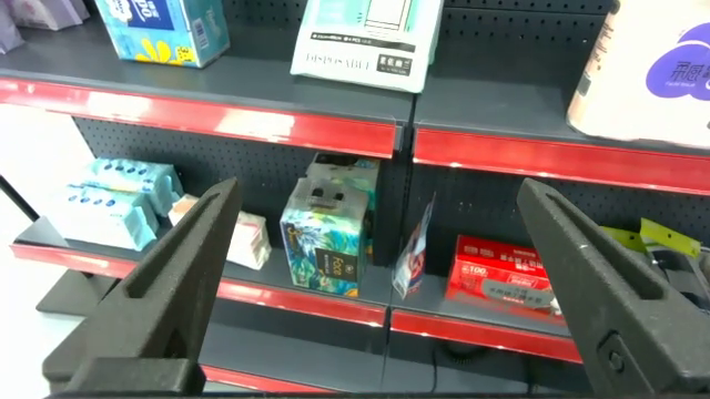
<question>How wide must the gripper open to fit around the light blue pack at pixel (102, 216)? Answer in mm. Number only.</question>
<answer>114</answer>
